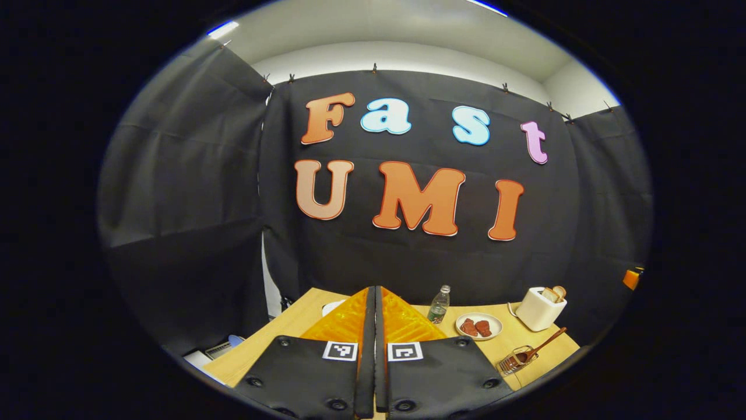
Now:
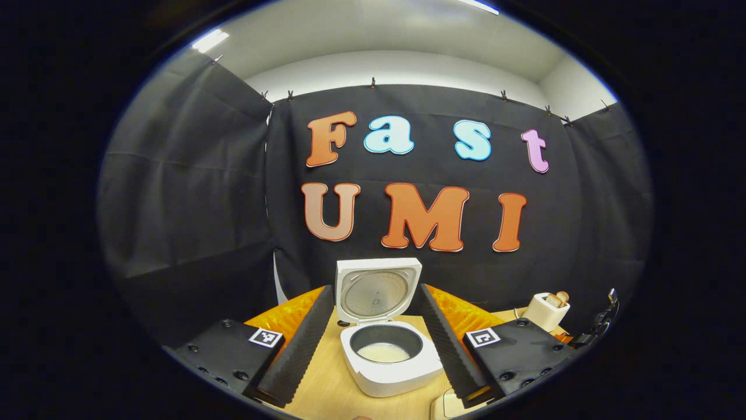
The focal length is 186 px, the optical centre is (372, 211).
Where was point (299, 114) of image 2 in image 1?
[299, 95]
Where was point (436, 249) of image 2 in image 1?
[429, 233]
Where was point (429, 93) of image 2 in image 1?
[430, 79]
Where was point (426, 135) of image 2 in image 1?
[425, 117]
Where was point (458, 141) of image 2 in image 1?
[456, 125]
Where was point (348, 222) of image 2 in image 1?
[340, 200]
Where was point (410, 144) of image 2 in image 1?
[407, 125]
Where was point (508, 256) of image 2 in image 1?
[504, 246]
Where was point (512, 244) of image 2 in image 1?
[507, 232]
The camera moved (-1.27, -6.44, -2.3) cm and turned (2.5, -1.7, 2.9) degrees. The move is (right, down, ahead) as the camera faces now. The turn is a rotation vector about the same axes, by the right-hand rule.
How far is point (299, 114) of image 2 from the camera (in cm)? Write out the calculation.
Same point in image 1: (299, 95)
Lens distortion: too large to triangulate
Estimated depth ≈ 84.6 cm
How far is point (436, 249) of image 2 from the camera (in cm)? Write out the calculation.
Same point in image 1: (429, 233)
Lens distortion: too large to triangulate
Estimated depth ≈ 72.7 cm
